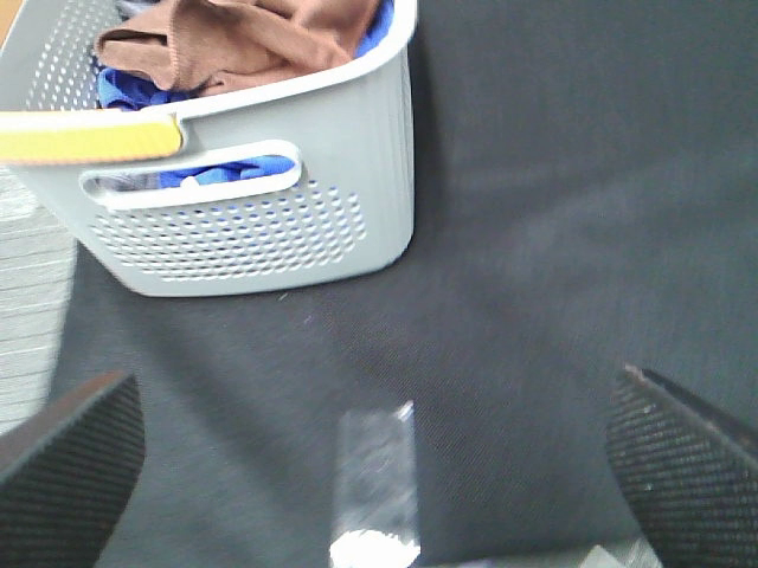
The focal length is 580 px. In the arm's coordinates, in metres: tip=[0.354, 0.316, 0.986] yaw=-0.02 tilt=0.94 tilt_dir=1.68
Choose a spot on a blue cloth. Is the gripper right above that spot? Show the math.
Blue cloth: pixel (226, 172)
Going straight down, the gripper lands at: (440, 549)
Error right in the image ≈ -0.135 m
Error up in the image ≈ 0.233 m
Image right, in the arm's axes = (cos(yaw), sin(yaw)) = (cos(-0.02), sin(-0.02)) = (1.000, -0.020)
Image up, in the arm's axes = (-sin(yaw), cos(yaw)) = (0.020, 1.000)
Move = error right × image right + error up × image up = -0.135 × (1.000, -0.020) + 0.233 × (0.020, 1.000) = (-0.130, 0.236) m
Target = tip + move = (0.354, 0.316) + (-0.130, 0.236) = (0.224, 0.552) m
Length of the move = √((-0.130)² + 0.236²) = 0.269 m
Lined up (within 0.02 m)? 0.269 ≥ 0.02, so no
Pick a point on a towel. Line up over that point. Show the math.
Towel: pixel (238, 36)
Going straight down, the gripper lands at: (440, 549)
Error right in the image ≈ -0.127 m
Error up in the image ≈ 0.333 m
Image right, in the arm's axes = (cos(yaw), sin(yaw)) = (cos(-0.02), sin(-0.02)) = (1.000, -0.020)
Image up, in the arm's axes = (-sin(yaw), cos(yaw)) = (0.020, 1.000)
Move = error right × image right + error up × image up = -0.127 × (1.000, -0.020) + 0.333 × (0.020, 1.000) = (-0.120, 0.336) m
Target = tip + move = (0.354, 0.316) + (-0.120, 0.336) = (0.234, 0.652) m
Length of the move = √((-0.120)² + 0.336²) = 0.357 m
Lined up to begin with (within 0.02 m)? 0.357 ≥ 0.02, so no
